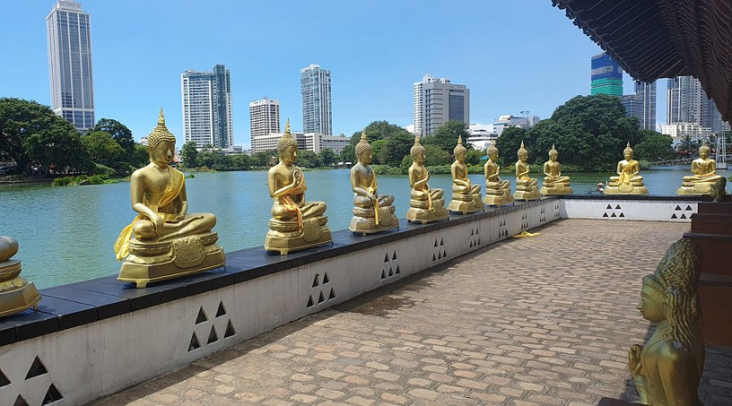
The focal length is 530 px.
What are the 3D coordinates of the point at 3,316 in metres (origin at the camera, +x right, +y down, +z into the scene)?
(-2.38, 0.75, 3.48)

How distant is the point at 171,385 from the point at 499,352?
272 centimetres

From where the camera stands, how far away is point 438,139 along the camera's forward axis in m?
55.6

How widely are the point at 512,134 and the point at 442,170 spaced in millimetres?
6493

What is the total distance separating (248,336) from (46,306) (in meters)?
1.84

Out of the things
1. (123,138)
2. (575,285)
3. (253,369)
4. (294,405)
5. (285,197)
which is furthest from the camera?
(123,138)

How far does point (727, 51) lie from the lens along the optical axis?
298cm

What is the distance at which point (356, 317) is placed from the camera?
19.1 feet

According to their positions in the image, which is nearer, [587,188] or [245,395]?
[245,395]

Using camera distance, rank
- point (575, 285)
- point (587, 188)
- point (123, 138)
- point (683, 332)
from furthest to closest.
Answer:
point (123, 138), point (587, 188), point (575, 285), point (683, 332)

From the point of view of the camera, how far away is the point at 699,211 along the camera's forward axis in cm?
818

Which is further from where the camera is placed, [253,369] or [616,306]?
[616,306]

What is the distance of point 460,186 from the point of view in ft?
34.2

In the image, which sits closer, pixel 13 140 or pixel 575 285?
pixel 575 285

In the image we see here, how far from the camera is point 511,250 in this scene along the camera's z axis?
33.2ft

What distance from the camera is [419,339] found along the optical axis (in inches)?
198

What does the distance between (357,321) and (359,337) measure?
1.82ft

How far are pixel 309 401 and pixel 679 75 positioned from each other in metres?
6.89

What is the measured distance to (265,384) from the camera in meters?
4.05

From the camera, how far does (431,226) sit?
8.55 metres

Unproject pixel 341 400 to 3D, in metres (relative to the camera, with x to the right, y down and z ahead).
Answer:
(-0.17, 1.39, 3.75)

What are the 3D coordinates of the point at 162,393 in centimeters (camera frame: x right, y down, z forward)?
(-151, 142, 394)

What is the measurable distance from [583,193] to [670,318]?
16.2 meters
